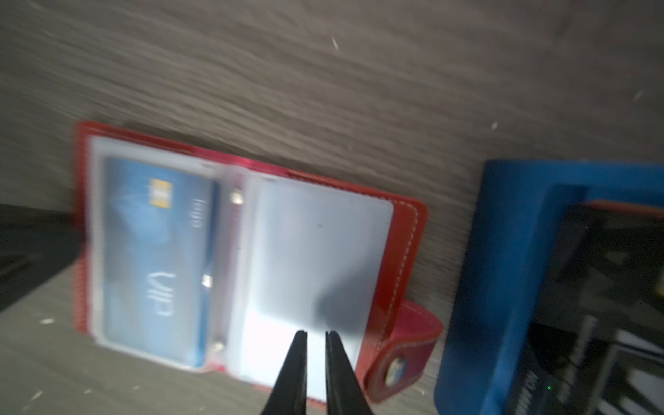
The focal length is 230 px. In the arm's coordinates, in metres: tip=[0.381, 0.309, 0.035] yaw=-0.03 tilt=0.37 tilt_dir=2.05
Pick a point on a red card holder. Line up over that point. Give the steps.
Red card holder: pixel (409, 323)
Where the gripper would land: (319, 334)
Gap right in the picture: about 0.037 m
Gap up in the picture: about 0.005 m
Picture right, in the arm's axes = (cos(yaw), sin(yaw)) = (cos(-0.03), sin(-0.03)) = (1.000, -0.030)
Picture up, in the arm's axes = (-sin(yaw), cos(yaw)) = (0.030, 1.000)
Move = gap right * picture right + gap up * picture up = 0.037 * (1.000, -0.030) + 0.005 * (0.030, 1.000) = (0.037, 0.004) m
New position = tip + move = (0.381, 0.309) + (0.037, 0.004) = (0.418, 0.313) m
Length of the move = sqrt(0.037^2 + 0.004^2) = 0.037 m
Lined up before the move (within 0.02 m)? 0.037 >= 0.02, so no
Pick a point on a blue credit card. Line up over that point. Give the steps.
Blue credit card: pixel (157, 201)
Where the gripper would land: (319, 334)
Gap right in the picture: about -0.067 m
Gap up in the picture: about 0.053 m
Picture right, in the arm's axes = (cos(yaw), sin(yaw)) = (cos(-0.03), sin(-0.03)) = (1.000, -0.030)
Picture up, in the arm's axes = (-sin(yaw), cos(yaw)) = (0.030, 1.000)
Move = gap right * picture right + gap up * picture up = -0.067 * (1.000, -0.030) + 0.053 * (0.030, 1.000) = (-0.065, 0.055) m
New position = tip + move = (0.381, 0.309) + (-0.065, 0.055) = (0.316, 0.364) m
Length of the move = sqrt((-0.065)^2 + 0.055^2) = 0.085 m
Lined up before the move (within 0.02 m)? 0.085 >= 0.02, so no
